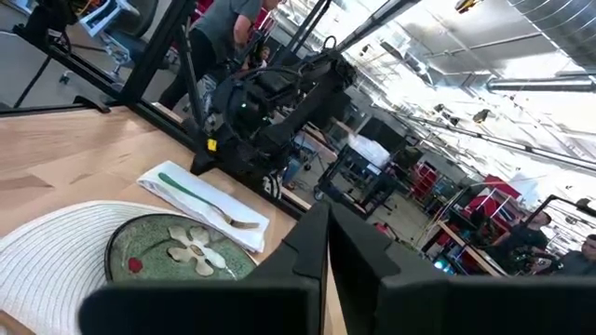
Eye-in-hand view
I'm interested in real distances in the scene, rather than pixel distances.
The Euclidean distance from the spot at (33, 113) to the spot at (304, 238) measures 58 centimetres.
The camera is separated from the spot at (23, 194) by 34 centimetres.
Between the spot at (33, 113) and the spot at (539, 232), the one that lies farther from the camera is the spot at (539, 232).
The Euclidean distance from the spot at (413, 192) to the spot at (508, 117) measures 178 centimetres.
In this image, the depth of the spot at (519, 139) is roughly 455 centimetres.
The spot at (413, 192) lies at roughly 455 centimetres from the camera.
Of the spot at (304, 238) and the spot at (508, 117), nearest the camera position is the spot at (304, 238).
